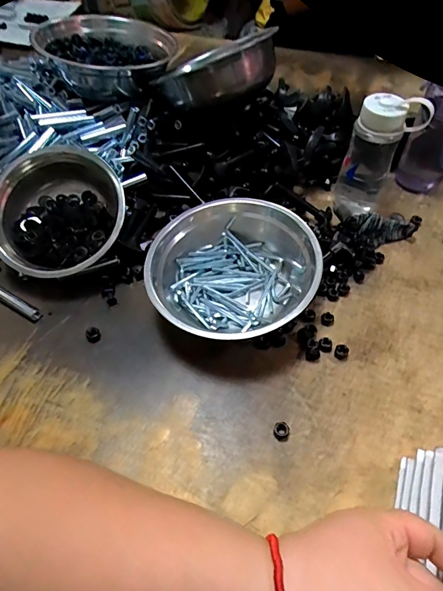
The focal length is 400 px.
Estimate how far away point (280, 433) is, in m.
0.424
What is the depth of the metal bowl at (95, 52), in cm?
73.2
